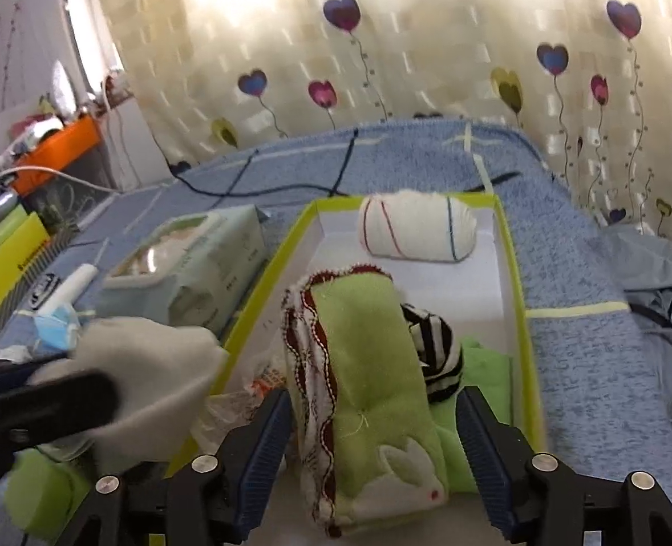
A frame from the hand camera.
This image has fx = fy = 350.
Question: how much farther is point (x=171, y=202) compared to point (x=462, y=299)
[a] 44.1 centimetres
[b] 69.8 centimetres
[c] 27.9 centimetres
Answer: c

Question: Depth reading at point (x=411, y=66)?
[a] 11.7 centimetres
[b] 42.8 centimetres
[c] 22.3 centimetres
[d] 6.1 centimetres
Answer: b

Question: What distance is point (x=440, y=475) from the camera at?
[a] 6.3 centimetres
[b] 10.8 centimetres
[c] 3.7 centimetres
Answer: b

Question: How far is point (x=411, y=66) from point (x=462, y=299)?
[a] 8.5 centimetres
[b] 79.8 centimetres
[c] 18.0 centimetres
[d] 37.9 centimetres
Answer: d

Question: 100 centimetres — is point (x=126, y=101) closer than that to the camera?
[a] Yes
[b] No
Answer: a

Question: Find the distance between point (x=280, y=431) and the camera.
[a] 2.1 centimetres
[b] 21.4 centimetres
[c] 9.8 centimetres
[d] 4.5 centimetres
Answer: c

